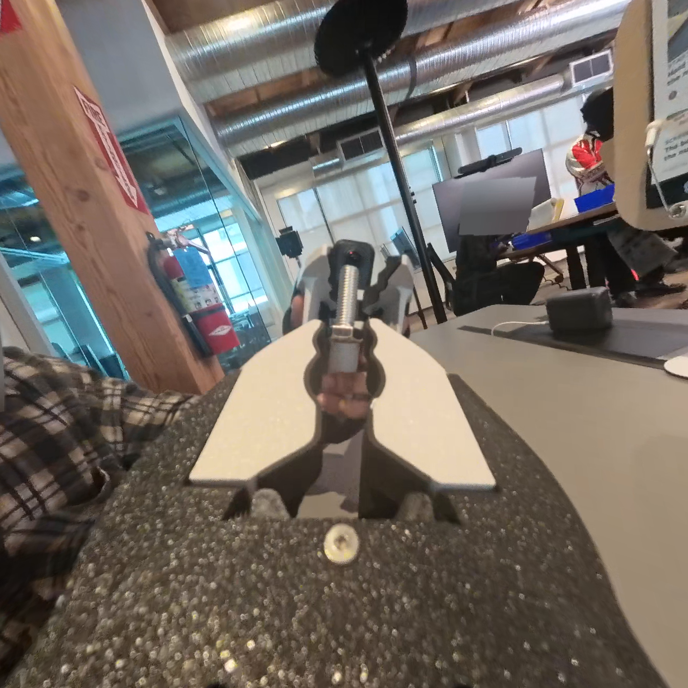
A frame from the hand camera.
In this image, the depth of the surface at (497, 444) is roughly 7.2cm.
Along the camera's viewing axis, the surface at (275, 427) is 7.4cm out.
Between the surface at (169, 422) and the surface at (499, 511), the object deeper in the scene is the surface at (169, 422).
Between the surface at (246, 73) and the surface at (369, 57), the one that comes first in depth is the surface at (369, 57).
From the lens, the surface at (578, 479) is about 21.8cm away.
